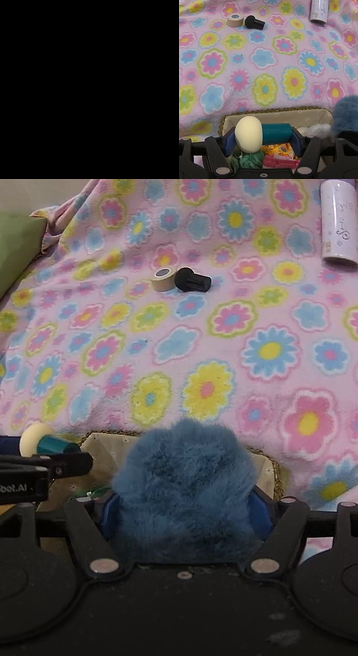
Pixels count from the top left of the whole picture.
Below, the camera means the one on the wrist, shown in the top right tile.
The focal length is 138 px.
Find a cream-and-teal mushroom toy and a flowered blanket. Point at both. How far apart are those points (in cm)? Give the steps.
Cream-and-teal mushroom toy: at (261, 133), depth ~ 12.6 cm
Flowered blanket: at (263, 60), depth ~ 29.5 cm
Gap across the image ~ 11.5 cm
Depth gap = 29.5 - 12.6 = 16.9 cm
Distance = sqrt(gap across the image**2 + depth gap**2) = sqrt(11.5**2 + 16.9**2) = 20.4 cm
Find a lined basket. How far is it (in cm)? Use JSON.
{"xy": [278, 115], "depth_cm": 26.4}
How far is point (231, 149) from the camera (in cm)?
11.1
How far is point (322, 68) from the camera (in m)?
0.31
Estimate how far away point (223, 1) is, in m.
0.35
